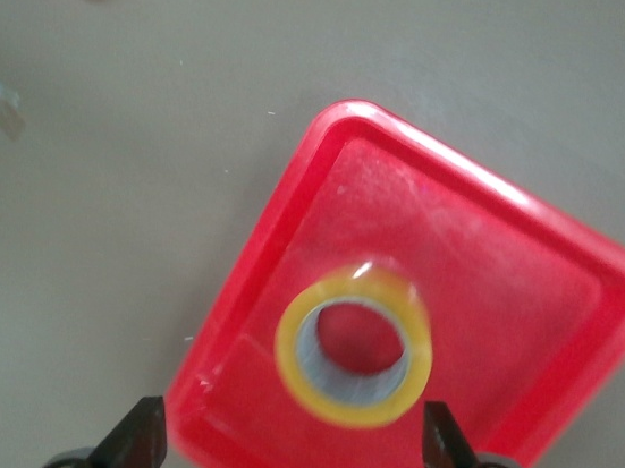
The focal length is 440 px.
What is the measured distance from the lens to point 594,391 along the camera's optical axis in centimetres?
28.5

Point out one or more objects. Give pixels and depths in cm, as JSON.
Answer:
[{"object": "tray", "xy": [551, 283], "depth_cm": 31.0}]

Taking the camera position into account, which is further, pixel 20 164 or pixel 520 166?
pixel 20 164

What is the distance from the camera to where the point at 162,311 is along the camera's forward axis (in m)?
0.402

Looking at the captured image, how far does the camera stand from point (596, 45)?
28.8cm

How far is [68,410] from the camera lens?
0.447 meters

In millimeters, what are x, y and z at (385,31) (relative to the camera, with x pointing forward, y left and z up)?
(322, -53, 147)

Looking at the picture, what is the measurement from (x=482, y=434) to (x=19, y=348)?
0.452 meters

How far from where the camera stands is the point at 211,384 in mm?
391

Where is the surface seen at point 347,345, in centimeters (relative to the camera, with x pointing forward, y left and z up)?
(35.7, -2.9, -9.1)

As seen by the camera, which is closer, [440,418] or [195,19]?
[440,418]

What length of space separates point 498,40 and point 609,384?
0.858 ft

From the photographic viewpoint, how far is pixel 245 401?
0.388 metres

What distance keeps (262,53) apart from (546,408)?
0.339 metres

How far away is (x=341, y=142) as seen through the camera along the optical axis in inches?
13.12

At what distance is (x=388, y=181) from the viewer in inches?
13.08

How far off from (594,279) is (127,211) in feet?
1.249
